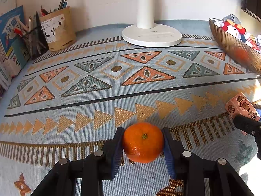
1. Edge to edge, how wide is the orange mandarin seen at (142, 143) (mm)?
34
2. Which of the orange mandarin seen at (142, 143) and the box seen at (239, 104) is at the greater distance from the camera?
box
3. what depth is the patterned cloth seen at (123, 90) at
Measure in mm.
169
